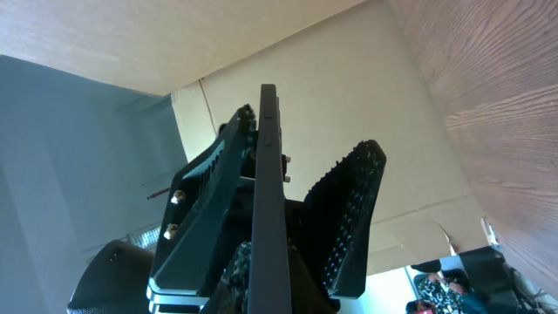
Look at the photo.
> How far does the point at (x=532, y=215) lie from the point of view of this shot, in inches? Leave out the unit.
20.8
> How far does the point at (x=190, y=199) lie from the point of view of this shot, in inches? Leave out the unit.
5.8
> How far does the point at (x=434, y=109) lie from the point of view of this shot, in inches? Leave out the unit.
32.0
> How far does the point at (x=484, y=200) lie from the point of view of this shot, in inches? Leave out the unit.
28.8
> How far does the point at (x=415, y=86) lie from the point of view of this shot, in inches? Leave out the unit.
32.1
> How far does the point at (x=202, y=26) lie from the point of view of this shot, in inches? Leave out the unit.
23.0
